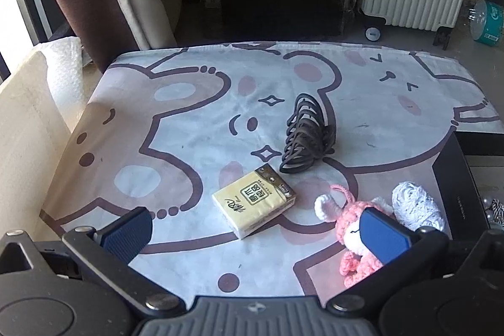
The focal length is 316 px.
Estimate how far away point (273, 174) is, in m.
0.346
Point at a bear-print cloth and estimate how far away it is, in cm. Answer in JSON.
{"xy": [181, 124], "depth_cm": 43.7}
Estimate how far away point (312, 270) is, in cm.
29.4
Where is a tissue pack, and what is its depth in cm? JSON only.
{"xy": [253, 201], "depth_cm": 32.1}
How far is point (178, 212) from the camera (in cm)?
34.3
